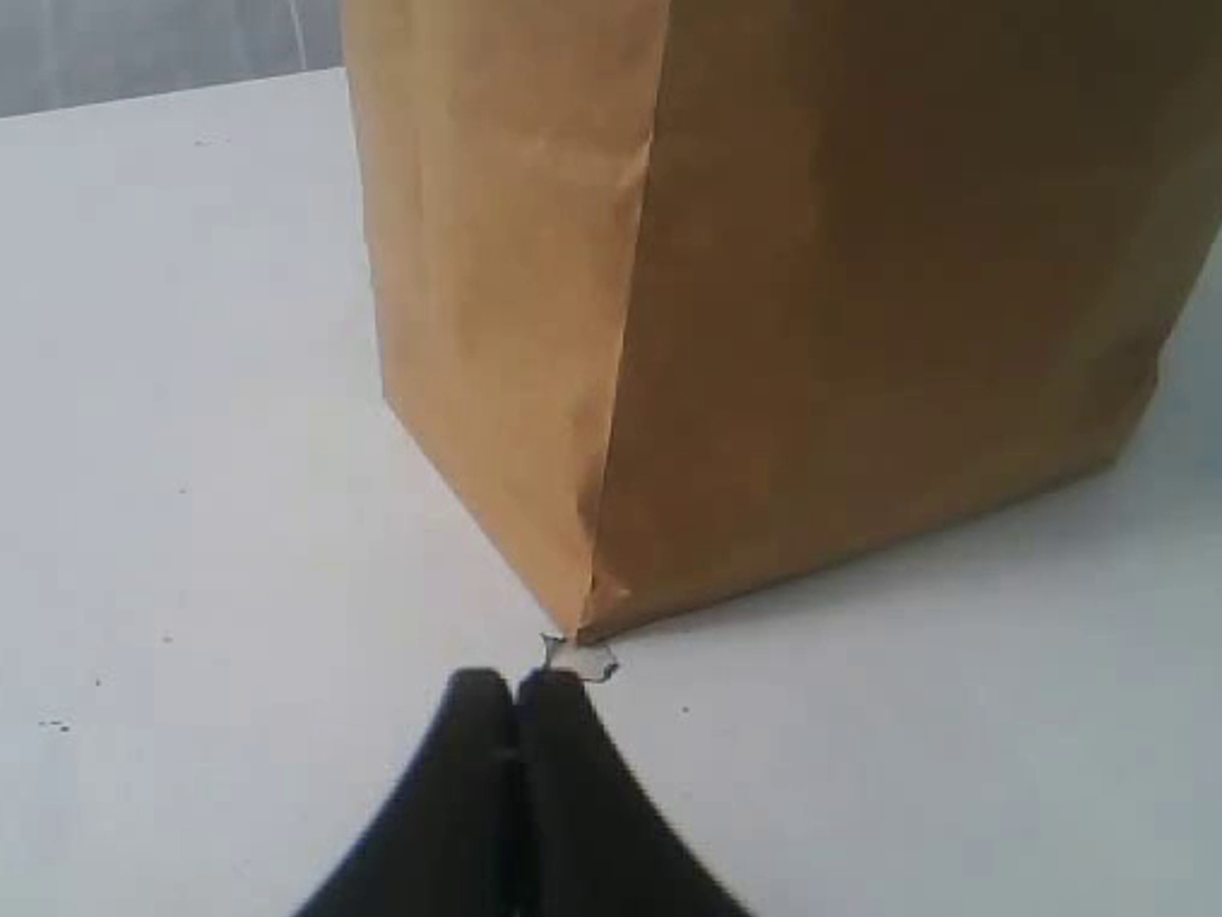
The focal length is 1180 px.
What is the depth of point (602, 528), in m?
0.294
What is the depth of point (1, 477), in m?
0.396
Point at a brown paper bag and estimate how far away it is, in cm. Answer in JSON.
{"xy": [792, 234], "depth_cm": 25.7}
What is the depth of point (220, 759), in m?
0.294
